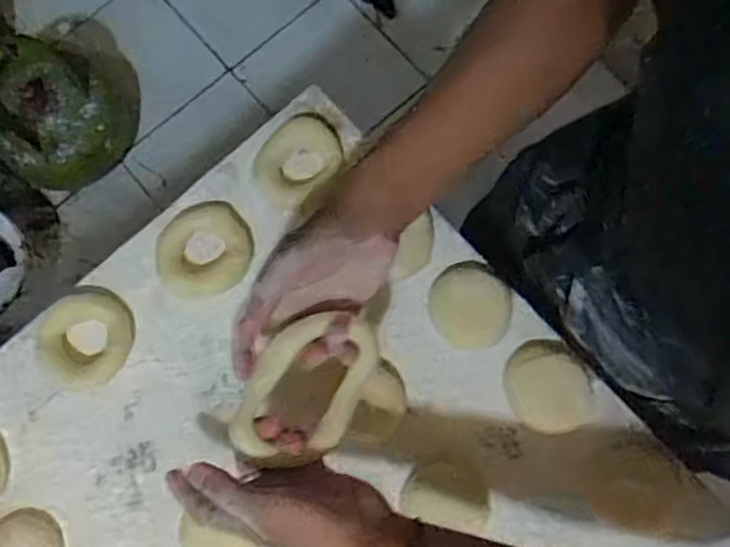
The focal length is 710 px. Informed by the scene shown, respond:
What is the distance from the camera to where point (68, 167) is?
1.324m

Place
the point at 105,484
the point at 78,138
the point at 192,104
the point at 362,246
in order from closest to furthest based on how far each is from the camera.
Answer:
the point at 362,246, the point at 105,484, the point at 78,138, the point at 192,104

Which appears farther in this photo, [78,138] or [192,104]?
[192,104]

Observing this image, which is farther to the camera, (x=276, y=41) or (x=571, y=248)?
(x=276, y=41)

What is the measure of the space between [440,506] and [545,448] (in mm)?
92

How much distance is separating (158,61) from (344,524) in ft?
4.196

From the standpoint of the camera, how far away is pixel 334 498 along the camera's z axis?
41.8 cm

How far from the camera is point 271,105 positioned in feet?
4.999

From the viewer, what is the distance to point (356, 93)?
156.7 centimetres

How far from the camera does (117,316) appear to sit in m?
0.541

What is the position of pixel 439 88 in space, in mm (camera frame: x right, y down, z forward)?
(48, -121, 468)

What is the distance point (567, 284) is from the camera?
22.44 inches

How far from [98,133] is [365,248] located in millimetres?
990

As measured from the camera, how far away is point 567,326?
0.593 metres

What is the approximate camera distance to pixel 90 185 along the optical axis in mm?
1409

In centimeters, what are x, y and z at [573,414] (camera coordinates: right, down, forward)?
(15.6, 10.6, 54.3)

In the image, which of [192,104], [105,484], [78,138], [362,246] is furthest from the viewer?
[192,104]

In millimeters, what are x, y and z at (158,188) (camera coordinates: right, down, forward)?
(-435, -180, 1478)

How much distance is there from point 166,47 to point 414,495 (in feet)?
4.058

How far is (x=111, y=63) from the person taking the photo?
4.635ft

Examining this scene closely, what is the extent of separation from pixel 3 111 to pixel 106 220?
30.3 centimetres

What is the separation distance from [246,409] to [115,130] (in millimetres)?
1060

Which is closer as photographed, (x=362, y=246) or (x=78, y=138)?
(x=362, y=246)
